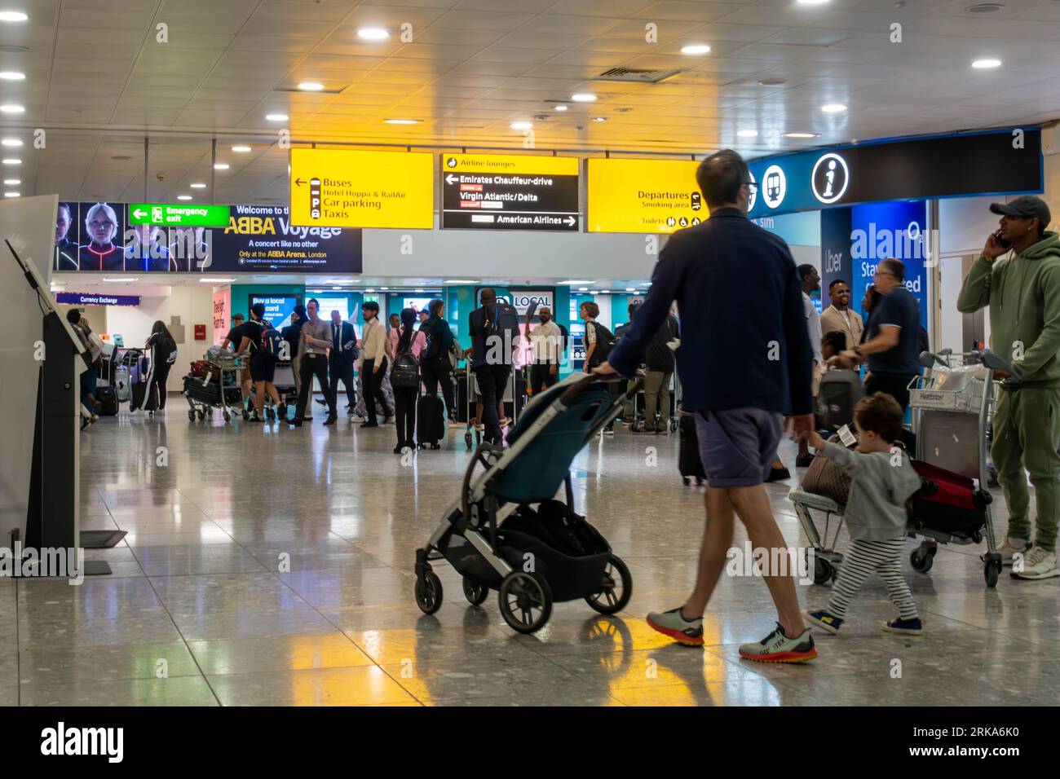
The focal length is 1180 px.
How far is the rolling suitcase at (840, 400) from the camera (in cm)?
585.2
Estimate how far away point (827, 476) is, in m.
5.672
